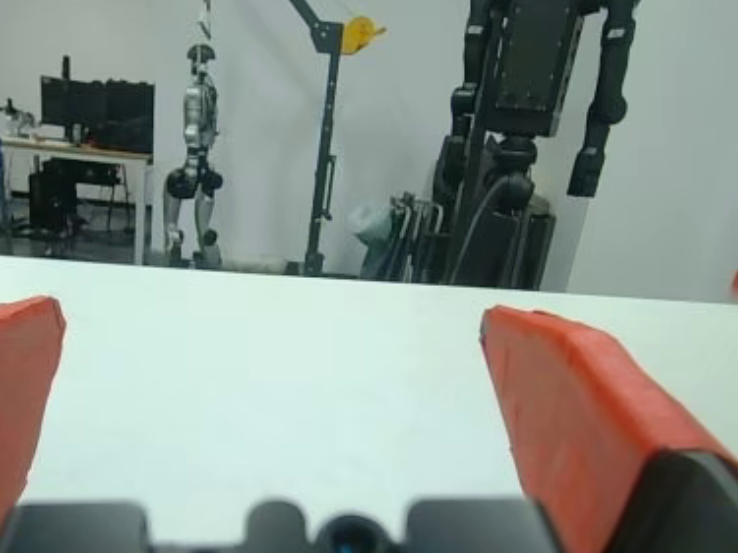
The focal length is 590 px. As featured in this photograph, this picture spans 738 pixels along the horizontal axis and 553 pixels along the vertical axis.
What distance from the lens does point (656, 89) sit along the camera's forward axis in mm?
2782

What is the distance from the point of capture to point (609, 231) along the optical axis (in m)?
2.869

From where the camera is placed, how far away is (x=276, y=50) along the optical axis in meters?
2.971

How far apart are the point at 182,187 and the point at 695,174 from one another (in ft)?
7.215

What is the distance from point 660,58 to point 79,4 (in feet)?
10.447

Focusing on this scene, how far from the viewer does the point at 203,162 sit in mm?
2568

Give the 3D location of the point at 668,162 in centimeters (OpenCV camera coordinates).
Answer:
(124.8, -46.2, 284.1)

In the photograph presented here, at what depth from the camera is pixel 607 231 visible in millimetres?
2868

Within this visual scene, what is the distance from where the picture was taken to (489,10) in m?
1.959

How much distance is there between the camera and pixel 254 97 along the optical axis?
118.37 inches

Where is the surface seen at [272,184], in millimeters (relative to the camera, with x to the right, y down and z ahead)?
(-495, -470, 3092)

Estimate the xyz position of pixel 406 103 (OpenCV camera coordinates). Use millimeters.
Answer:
(166, -825, 3104)

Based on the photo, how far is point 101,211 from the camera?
3447 millimetres

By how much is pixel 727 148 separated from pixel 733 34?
1.445ft

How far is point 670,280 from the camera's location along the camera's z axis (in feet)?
9.603
